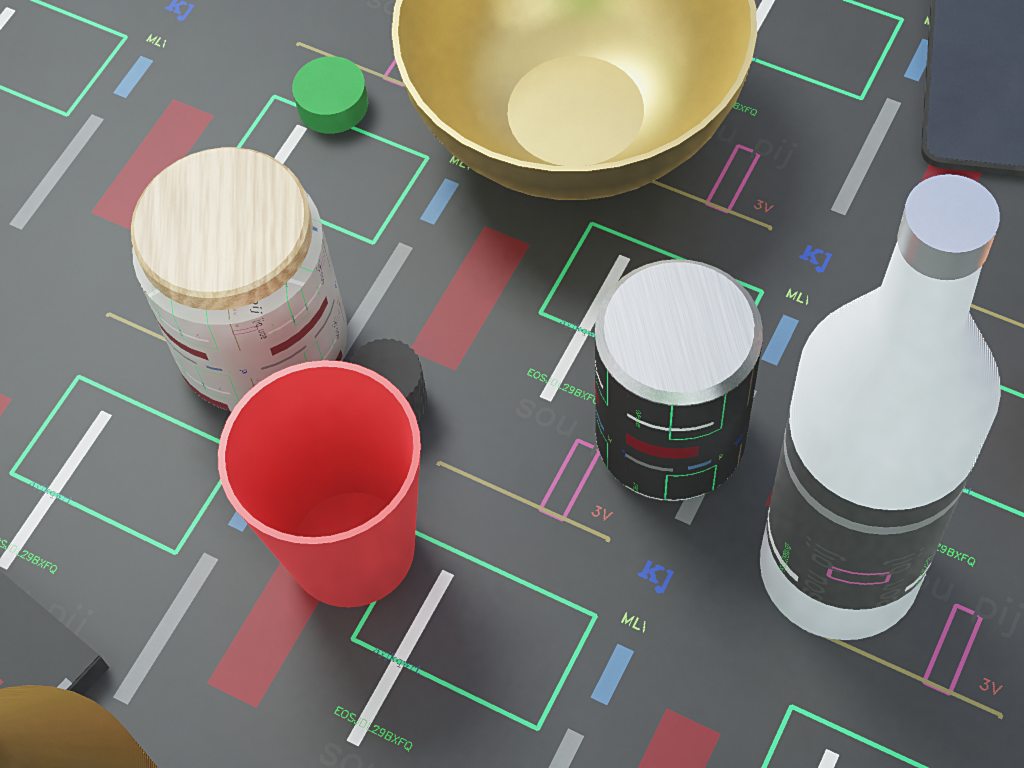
How big is the depth gap between the cap at (330, 94) and the can at (675, 378) in millimeters? Return JSON.
=> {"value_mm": 196}
how far apart the cup at (327, 477) and the cap at (330, 94)
(Unit: millimeters) Return JSON.
=> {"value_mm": 232}
Let me know the depth of the point at (692, 19). (Unit: millimeters) Return JSON.
=> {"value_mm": 943}
Estimate how far the point at (338, 80) lies from the bowl at (573, 85) in the physical scene. (Unit: millimeters) Return JSON.
=> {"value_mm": 129}
Straight-line distance, the can at (675, 378) to the point at (210, 92) in millimeters? Return JSON.
=> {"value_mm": 365}
Would the cup at (327, 477) be farther from the viewpoint than the point at (210, 92)? Return JSON.
=> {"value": false}
Please compare the point at (667, 443) and the point at (916, 107) and say which is nearer to the camera. Return JSON.
=> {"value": "point at (667, 443)"}
